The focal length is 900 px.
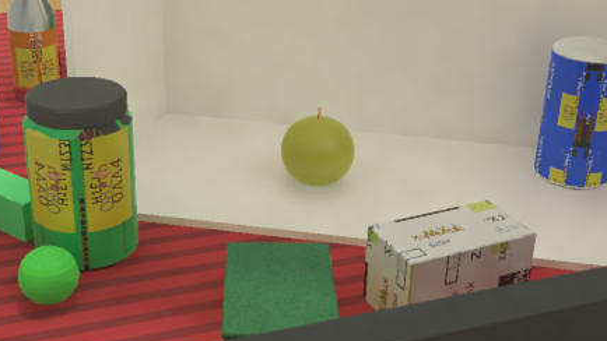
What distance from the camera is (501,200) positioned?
2.511 ft

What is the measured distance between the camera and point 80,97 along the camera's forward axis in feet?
2.03

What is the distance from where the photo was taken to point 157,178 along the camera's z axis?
78.2cm

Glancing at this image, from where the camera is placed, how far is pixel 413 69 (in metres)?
0.86

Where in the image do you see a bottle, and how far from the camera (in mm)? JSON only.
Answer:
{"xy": [31, 35], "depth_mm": 917}

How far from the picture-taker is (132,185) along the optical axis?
0.65 meters

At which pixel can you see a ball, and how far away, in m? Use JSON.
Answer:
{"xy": [48, 276], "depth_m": 0.591}

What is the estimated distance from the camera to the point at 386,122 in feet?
2.90

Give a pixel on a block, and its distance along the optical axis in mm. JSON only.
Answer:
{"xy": [2, 201], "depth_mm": 687}

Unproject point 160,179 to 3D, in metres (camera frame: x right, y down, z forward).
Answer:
(-0.125, 0.008, 0.779)

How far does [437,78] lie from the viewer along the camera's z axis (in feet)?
2.81

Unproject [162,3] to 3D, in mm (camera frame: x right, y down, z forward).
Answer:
(-137, -163, 872)

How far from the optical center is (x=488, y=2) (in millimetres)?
819

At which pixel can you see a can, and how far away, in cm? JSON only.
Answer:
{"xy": [582, 112], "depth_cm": 75.5}
